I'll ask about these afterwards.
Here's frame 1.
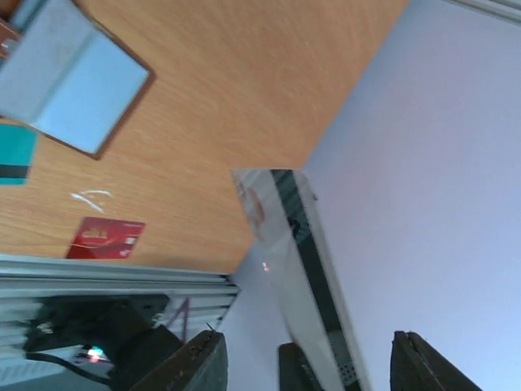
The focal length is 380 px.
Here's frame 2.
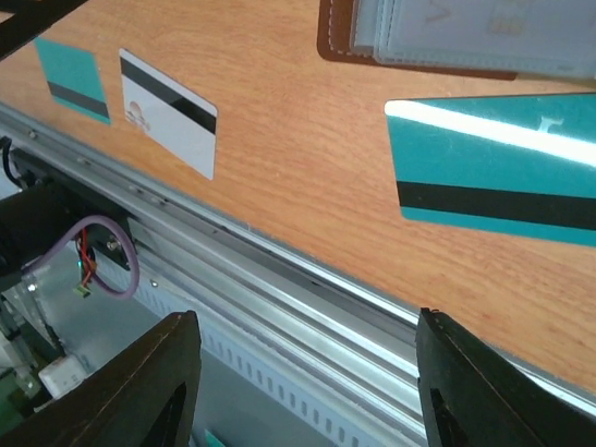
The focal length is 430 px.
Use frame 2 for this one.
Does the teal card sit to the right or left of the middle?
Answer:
Right
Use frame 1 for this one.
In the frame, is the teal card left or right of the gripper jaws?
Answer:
Left
